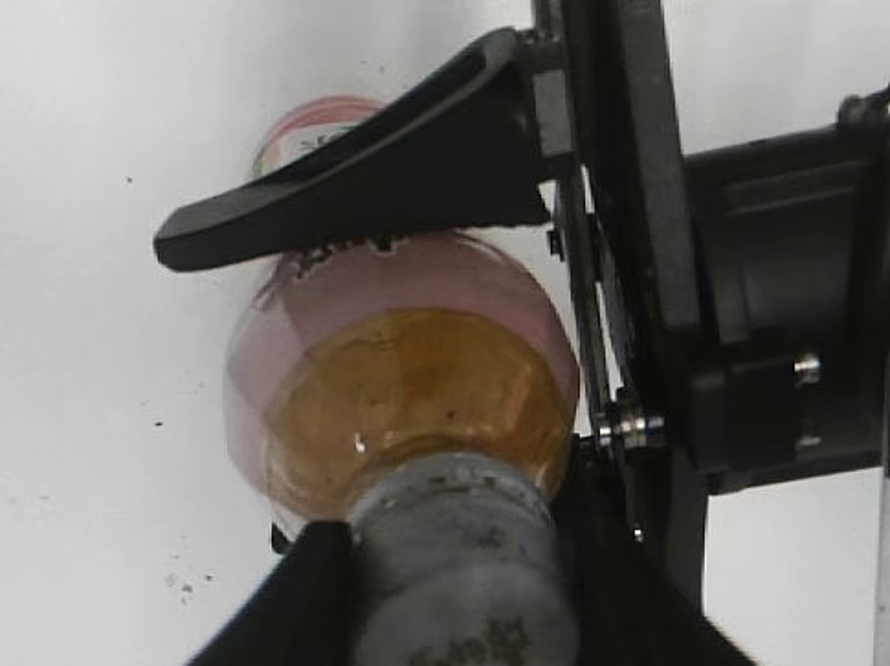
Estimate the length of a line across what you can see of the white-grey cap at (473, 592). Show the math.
Physical size ≈ 2.4 cm
Edges: (360, 595), (567, 590)
Size in pixels = √((567 - 360)² + (595 - 590)²) = 207 px
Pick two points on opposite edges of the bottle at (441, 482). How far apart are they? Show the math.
Physical size ≈ 4.9 cm
Edges: (250, 482), (558, 482)
Size in pixels = 558 - 250 = 308 px
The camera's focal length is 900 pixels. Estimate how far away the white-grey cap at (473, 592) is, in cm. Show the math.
Depth = focal length × physical size / size in pixels = 900 × 2.4 / 207 = 10.4 cm
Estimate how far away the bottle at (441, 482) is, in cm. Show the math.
Depth = focal length × physical size / size in pixels = 900 × 4.9 / 308 = 14.3 cm
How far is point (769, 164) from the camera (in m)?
0.15
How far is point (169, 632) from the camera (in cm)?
36.0
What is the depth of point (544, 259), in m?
0.31
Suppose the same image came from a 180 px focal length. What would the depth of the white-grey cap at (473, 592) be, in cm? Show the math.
Depth = focal length × physical size / size in pixels = 180 × 2.4 / 207 = 2.1 cm
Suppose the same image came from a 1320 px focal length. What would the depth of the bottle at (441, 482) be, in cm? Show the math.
Depth = focal length × physical size / size in pixels = 1320 × 4.9 / 308 = 21.0 cm
